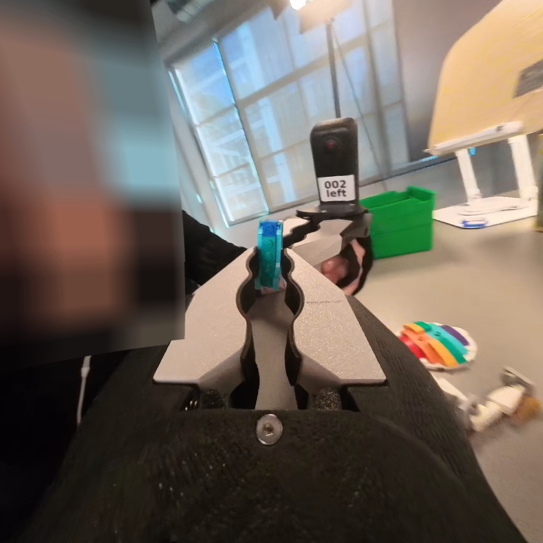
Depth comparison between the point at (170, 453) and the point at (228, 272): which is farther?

The point at (228, 272)

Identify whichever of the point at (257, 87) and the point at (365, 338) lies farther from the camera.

The point at (257, 87)

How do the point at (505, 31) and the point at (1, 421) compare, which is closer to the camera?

The point at (1, 421)

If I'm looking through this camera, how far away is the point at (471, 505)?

Approx. 42mm

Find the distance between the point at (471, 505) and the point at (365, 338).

Approx. 40mm

